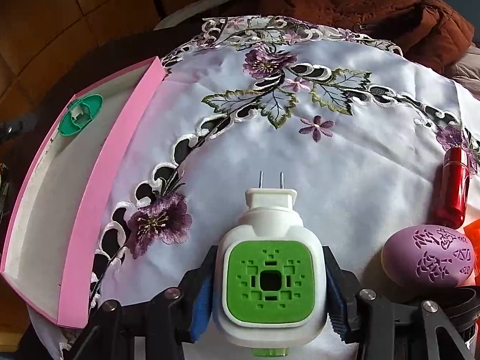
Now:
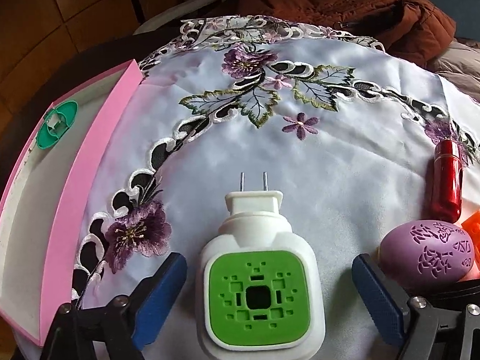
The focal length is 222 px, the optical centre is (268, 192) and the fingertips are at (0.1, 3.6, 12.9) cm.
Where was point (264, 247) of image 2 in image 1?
[278, 237]
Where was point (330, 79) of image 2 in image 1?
[347, 83]
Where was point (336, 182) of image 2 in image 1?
[346, 183]
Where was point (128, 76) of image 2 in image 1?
[152, 71]
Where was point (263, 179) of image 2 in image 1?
[279, 178]
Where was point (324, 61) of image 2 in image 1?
[342, 64]
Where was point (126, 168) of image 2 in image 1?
[150, 161]
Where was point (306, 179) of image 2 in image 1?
[319, 179]
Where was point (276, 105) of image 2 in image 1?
[294, 107]
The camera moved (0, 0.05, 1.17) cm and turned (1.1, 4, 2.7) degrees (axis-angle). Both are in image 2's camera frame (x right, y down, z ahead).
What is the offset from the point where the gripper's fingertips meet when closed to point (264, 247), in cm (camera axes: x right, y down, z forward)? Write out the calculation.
In image 1: (278, 237)
Lens distortion: small
With the camera's turn undone = (278, 237) rotated by (-1.1, -4, -2.7) degrees = (265, 241)
Parallax in y = 241 - 247 = -6 px, too small to triangulate
Estimated depth: about 8.3 cm
Right of the camera = (x - centre x) * depth / focal length = (264 - 268) * 8.3 / 222 = -0.1 cm
Down from the camera = (y - centre y) * depth / focal length = (247 - 192) * 8.3 / 222 = 2.1 cm
Offset = (right, down, depth) - fingertips = (-0.1, 2.1, 8.3) - (0.1, 3.6, 12.9) = (-0.2, -1.5, -4.6) cm
Between the fingers? no
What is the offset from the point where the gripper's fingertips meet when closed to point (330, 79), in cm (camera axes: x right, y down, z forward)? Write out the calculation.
In image 1: (347, 83)
Lens distortion: too large to triangulate
Estimated depth: about 19.4 cm
Right of the camera: about 6.1 cm
Down from the camera: about -11.2 cm
Offset = (right, down, depth) - fingertips = (6.1, -11.2, 19.4) - (0.1, 3.6, 12.9) = (6.0, -14.8, 6.5) cm
Between the fingers? no
